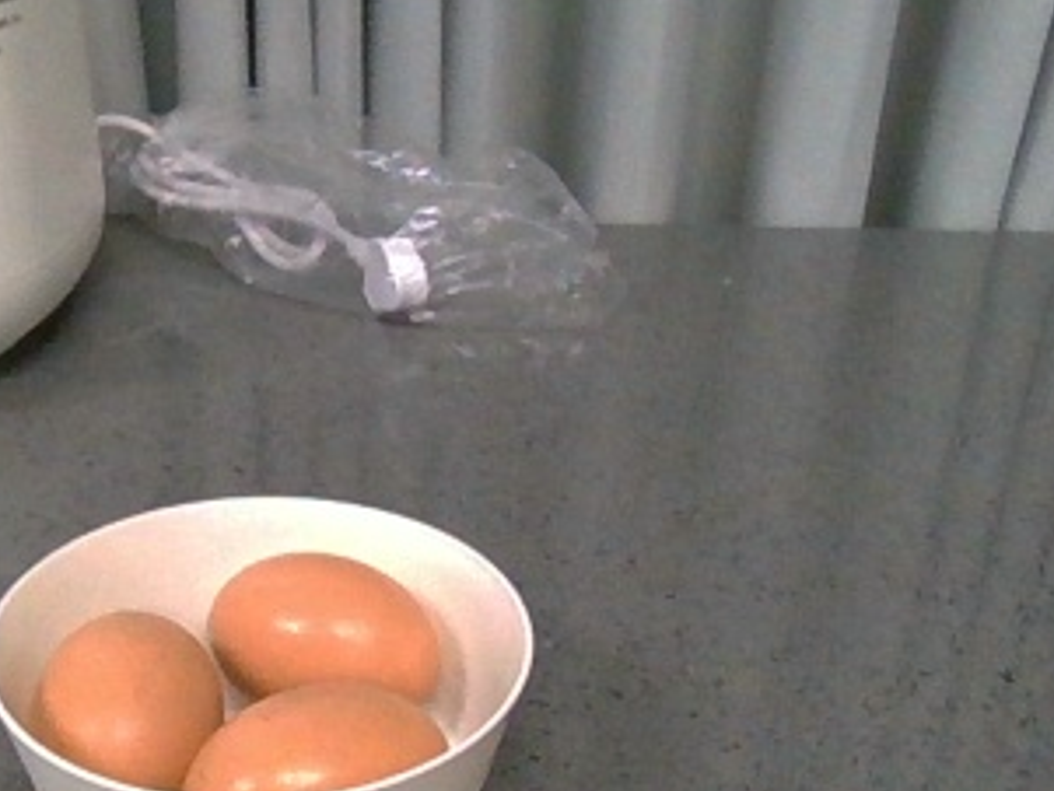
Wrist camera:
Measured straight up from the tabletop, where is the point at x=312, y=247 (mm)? Around 21 millimetres
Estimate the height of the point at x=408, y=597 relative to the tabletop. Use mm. Around 37 millimetres
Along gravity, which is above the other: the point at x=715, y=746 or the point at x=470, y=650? The point at x=470, y=650
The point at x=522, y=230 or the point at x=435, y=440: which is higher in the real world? The point at x=522, y=230
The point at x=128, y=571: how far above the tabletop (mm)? Around 40 millimetres
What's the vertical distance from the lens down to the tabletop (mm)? Around 211 millimetres
